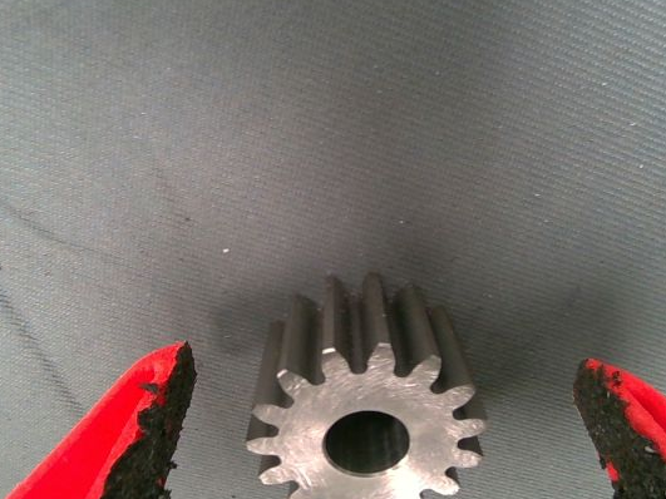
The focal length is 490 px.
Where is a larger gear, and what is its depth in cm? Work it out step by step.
Location: (350, 367)
Edge pixels: (259, 384), (483, 416)
Size in pixels = √((483 − 259)² + (416 − 384)²) = 226 px
Actual size ≈ 4.0 cm
Distance = focal length × actual size ÷ size in pixels = 490 × 4.0 ÷ 226 = 8.7 cm
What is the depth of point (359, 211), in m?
0.094
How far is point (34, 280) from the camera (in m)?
0.099
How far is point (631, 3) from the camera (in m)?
0.080
